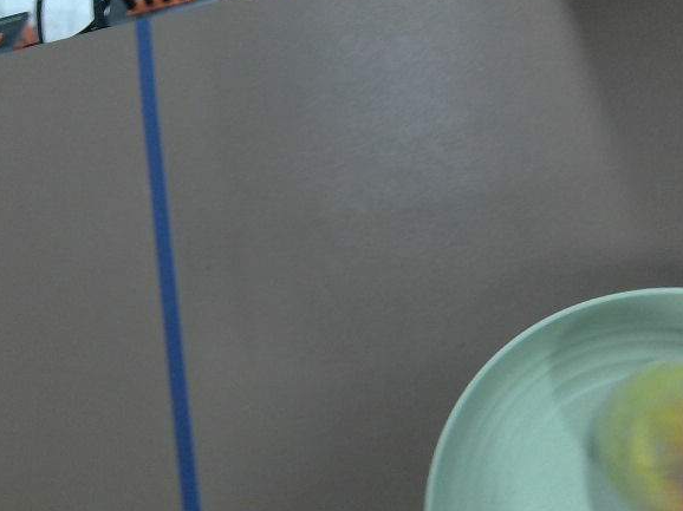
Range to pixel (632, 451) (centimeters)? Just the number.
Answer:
20.5
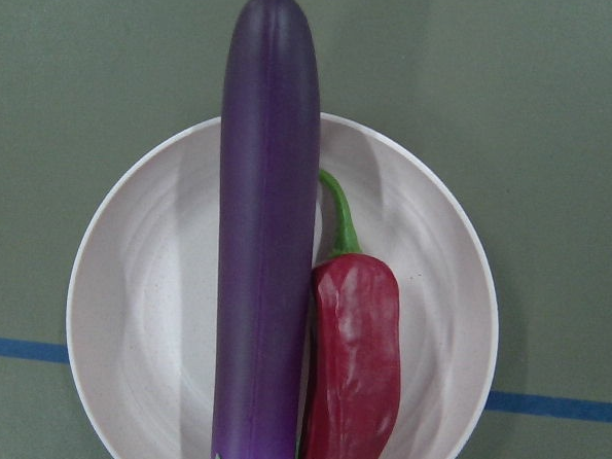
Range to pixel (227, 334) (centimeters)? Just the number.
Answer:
19.5
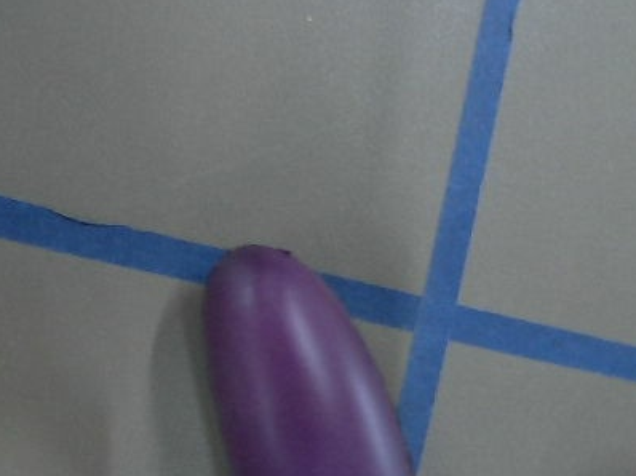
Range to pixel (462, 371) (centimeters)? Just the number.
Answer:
20.2
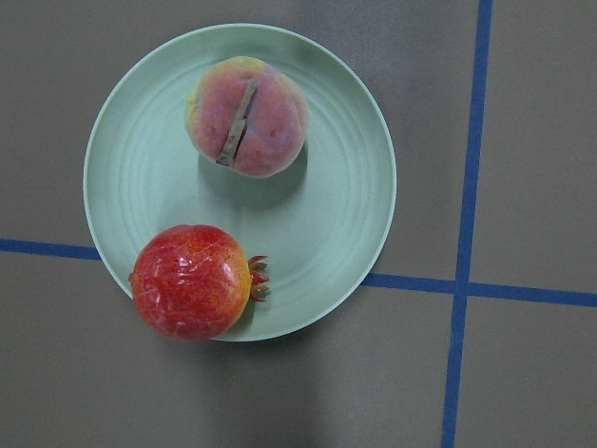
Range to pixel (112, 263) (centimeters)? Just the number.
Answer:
32.7
